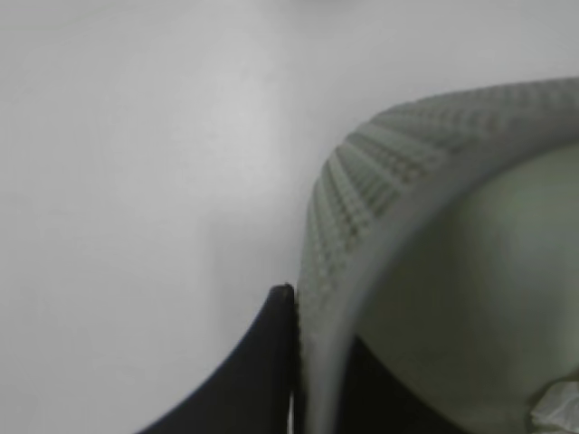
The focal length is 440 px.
Which is more close to camera, the point at (x=85, y=292) or the point at (x=466, y=384)? The point at (x=466, y=384).
Tell me if the point at (x=325, y=160) is nearer to the camera than 4 inches. No.
Range to the point at (x=38, y=358)? Round it. 10 inches.
The point at (x=199, y=117) is how far from the camera? Round it. 9 inches.
The point at (x=213, y=123) is how far from the camera? Round it. 9 inches.
Is the point at (x=49, y=205) less than 4 inches out from the lens? No.
